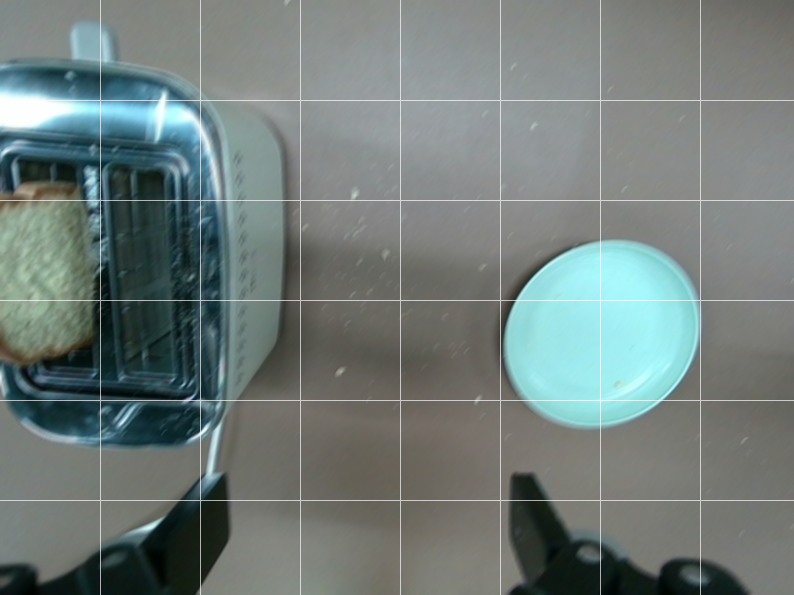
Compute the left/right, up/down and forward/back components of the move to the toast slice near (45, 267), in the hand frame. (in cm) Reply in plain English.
Relative to the jaws and in their own frame, the toast slice near (45, 267) is 20.3 centimetres left, 7.3 centimetres up and 12.8 centimetres forward.
